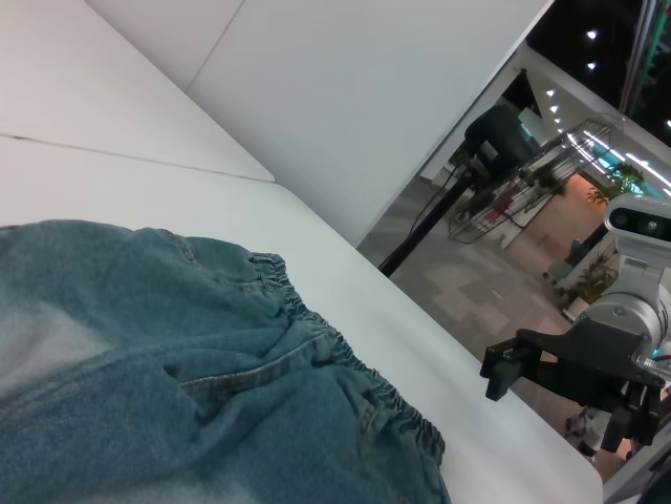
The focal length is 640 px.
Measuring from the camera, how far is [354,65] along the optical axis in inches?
36.09

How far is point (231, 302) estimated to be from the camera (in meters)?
0.484

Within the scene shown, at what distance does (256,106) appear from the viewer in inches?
38.44

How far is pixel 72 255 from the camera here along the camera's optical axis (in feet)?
1.291

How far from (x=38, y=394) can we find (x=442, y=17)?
780 millimetres

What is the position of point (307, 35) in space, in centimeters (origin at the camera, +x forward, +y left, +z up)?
(93.6, 3.0, 32.1)

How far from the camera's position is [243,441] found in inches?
14.47

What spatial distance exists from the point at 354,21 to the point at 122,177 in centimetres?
47.3

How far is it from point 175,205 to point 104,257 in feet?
0.672

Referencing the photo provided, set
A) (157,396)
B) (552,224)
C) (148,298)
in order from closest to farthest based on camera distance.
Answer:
(157,396), (148,298), (552,224)

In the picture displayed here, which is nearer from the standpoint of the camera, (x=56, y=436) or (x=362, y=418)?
(x=56, y=436)

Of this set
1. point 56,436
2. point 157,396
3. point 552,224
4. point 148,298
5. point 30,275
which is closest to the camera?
point 56,436

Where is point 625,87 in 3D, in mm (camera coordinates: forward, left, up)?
(5456, -2507, 1421)

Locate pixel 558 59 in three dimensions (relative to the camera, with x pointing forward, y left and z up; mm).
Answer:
(5709, -2032, 1739)

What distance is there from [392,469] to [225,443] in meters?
0.149

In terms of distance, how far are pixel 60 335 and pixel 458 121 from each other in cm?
68.9

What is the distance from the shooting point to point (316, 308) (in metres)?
0.626

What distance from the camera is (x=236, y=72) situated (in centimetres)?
98.2

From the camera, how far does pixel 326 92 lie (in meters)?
0.935

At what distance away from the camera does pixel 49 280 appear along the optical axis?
0.365m

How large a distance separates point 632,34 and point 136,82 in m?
5.257

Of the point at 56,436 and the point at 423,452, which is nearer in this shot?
the point at 56,436

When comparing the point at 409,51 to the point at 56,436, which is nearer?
the point at 56,436
